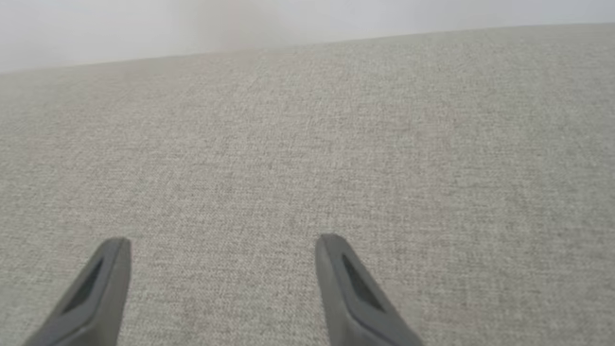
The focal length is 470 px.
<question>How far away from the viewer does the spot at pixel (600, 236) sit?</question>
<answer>15.1 centimetres</answer>
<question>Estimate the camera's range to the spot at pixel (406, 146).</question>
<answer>20.1 centimetres</answer>
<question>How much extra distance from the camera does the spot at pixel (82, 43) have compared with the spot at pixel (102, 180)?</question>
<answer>37.5 centimetres</answer>
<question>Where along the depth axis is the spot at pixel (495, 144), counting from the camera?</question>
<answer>19.7 centimetres</answer>
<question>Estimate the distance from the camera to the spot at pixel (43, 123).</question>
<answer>26.7 centimetres</answer>
